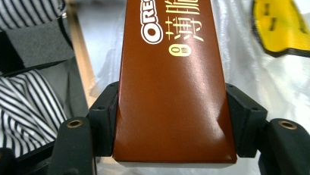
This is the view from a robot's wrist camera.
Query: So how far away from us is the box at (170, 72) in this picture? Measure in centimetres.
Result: Roughly 9.2 centimetres.
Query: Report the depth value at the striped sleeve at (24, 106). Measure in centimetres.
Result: Roughly 31.4 centimetres.
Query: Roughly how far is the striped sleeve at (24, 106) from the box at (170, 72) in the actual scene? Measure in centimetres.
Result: Roughly 34.5 centimetres.
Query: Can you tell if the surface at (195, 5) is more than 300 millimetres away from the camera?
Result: No.
